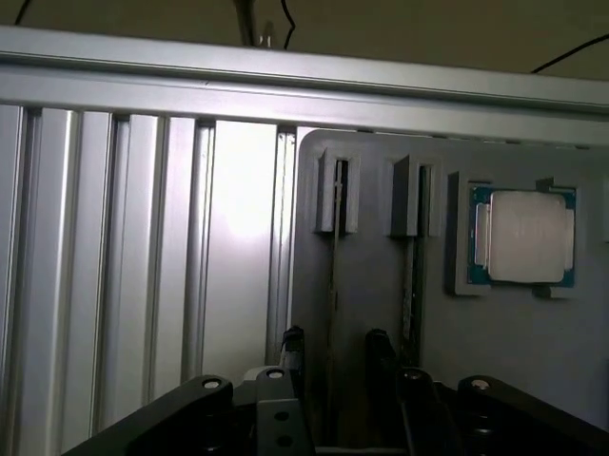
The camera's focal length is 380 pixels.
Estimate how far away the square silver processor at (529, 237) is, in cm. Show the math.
Physical size ≈ 4.2 cm
Opposite edges: (528, 282), (532, 191)
Size in pixels = √((532 - 528)² + (282 - 191)²) = 91 px
Depth = focal length × physical size / size in pixels = 380 × 4.2 / 91 = 17.5 cm
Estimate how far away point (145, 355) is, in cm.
17.7
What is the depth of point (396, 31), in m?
1.081
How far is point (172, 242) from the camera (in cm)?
18.0
